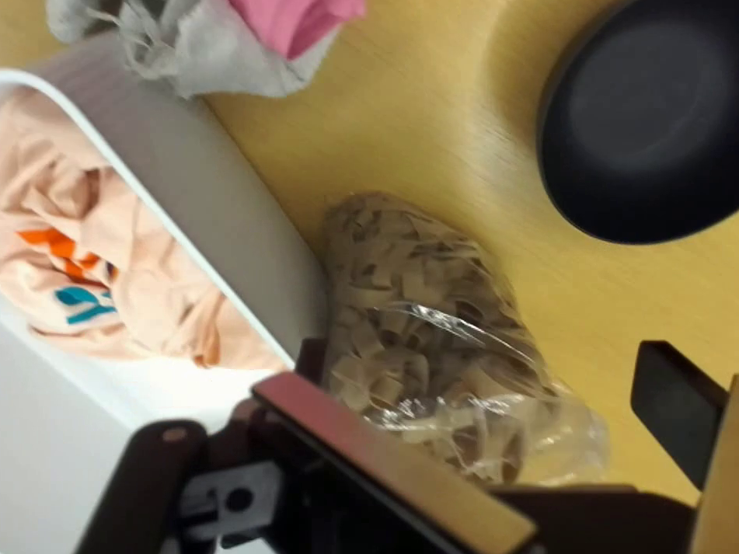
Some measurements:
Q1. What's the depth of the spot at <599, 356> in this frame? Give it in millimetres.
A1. The spot at <599, 356> sits about 544 millimetres away.

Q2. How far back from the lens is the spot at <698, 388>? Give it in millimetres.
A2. Around 132 millimetres.

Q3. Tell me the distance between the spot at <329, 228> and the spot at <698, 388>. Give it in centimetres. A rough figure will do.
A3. Looks like 34 centimetres.

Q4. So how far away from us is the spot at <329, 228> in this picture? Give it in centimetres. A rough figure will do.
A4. 45 centimetres or so.

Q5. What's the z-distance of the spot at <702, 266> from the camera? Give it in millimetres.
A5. Its depth is about 486 millimetres.

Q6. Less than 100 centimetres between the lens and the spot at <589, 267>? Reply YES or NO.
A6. YES

